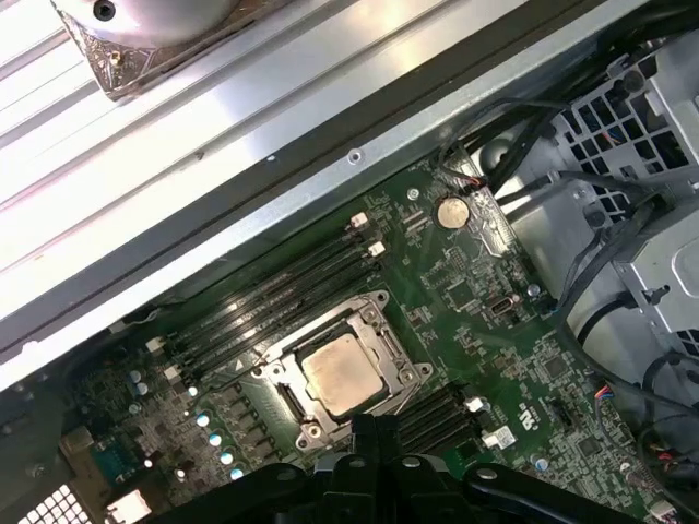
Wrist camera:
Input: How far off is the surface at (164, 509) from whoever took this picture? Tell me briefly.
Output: About 27.1 cm.
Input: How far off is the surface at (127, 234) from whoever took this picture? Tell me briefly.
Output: About 30.6 cm.
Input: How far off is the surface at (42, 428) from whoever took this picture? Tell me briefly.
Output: About 21.9 cm.
